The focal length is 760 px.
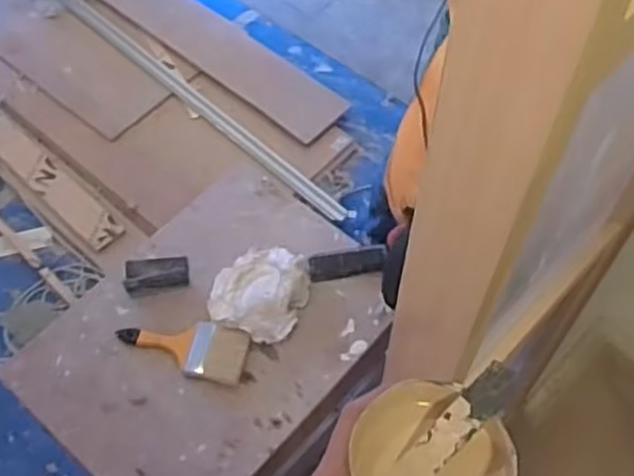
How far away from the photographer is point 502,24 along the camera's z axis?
0.36 m

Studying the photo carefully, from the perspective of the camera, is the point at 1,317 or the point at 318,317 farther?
the point at 1,317

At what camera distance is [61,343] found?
4.432ft

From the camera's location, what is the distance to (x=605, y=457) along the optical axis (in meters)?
1.86

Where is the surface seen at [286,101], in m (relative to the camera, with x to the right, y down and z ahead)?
(-0.097, -0.442, 2.432)

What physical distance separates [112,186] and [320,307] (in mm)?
1073

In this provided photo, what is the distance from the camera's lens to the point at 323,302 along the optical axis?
4.563 feet

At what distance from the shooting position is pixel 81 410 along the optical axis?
1.31m

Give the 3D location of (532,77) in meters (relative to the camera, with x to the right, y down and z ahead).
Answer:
(0.103, -0.077, 0.363)

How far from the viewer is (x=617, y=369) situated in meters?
1.94

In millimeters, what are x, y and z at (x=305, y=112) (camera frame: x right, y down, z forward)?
(-36, -397, 2393)

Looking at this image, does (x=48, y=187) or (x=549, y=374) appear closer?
(x=549, y=374)

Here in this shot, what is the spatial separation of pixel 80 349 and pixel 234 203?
405 millimetres

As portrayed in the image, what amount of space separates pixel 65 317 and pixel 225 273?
299mm

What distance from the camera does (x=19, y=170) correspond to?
227.4 centimetres

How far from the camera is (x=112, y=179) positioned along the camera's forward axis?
7.362 feet

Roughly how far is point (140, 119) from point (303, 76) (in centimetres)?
55.2

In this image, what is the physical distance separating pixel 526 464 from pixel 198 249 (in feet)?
3.24

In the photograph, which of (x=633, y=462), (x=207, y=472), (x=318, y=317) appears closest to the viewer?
(x=207, y=472)

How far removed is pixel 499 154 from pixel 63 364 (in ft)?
3.62

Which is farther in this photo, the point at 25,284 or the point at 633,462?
the point at 25,284

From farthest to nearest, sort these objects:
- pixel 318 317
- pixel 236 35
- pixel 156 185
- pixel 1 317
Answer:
1. pixel 236 35
2. pixel 156 185
3. pixel 1 317
4. pixel 318 317

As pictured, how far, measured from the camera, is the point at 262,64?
2.54m
